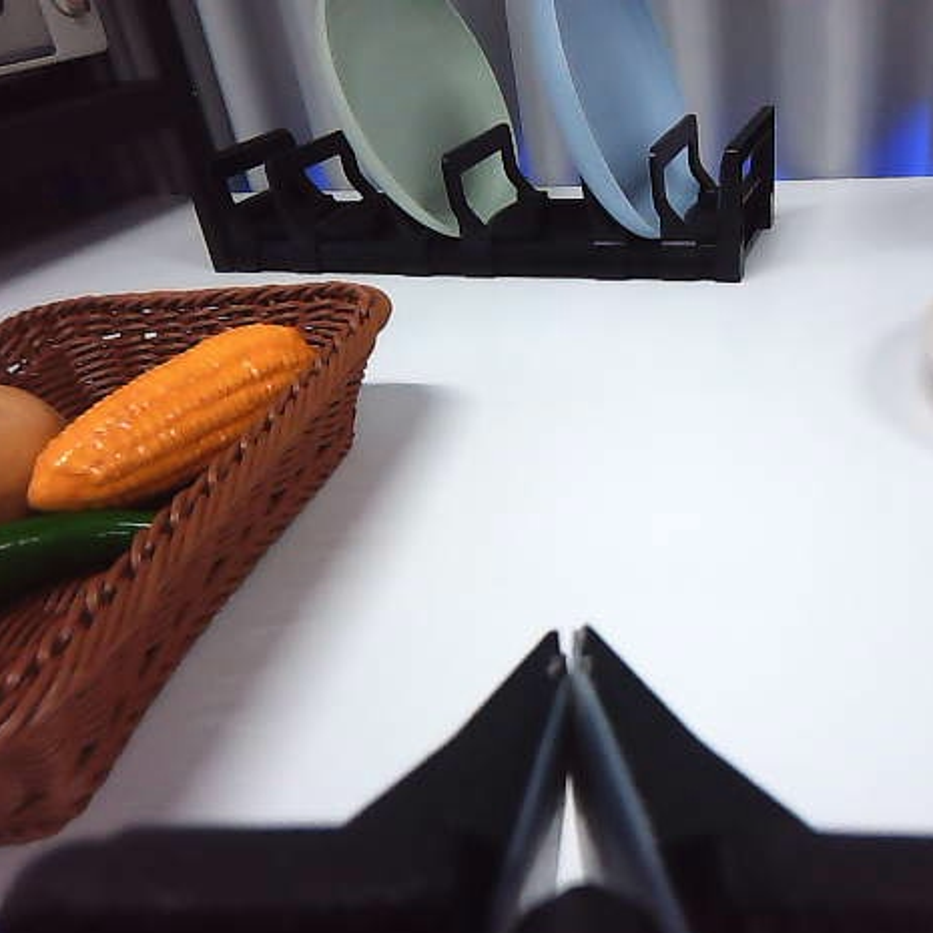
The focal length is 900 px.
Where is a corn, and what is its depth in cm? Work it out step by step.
Pixel: (177, 412)
Endpoints: (33, 506), (308, 341)
Size in pixels = sqrt((308 - 33)^2 + (506 - 341)^2) = 321 px
True size ≈ 12.4 cm
Depth = focal length * true size / size in pixels = 900 * 12.4 / 321 = 34.8 cm
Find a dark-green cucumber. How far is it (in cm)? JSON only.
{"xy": [15, 560], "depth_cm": 30.2}
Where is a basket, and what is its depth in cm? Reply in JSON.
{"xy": [217, 504], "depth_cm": 27.1}
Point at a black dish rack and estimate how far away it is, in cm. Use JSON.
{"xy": [498, 211], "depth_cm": 64.5}
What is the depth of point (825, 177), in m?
0.714
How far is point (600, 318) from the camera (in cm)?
52.0
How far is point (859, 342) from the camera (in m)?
0.454
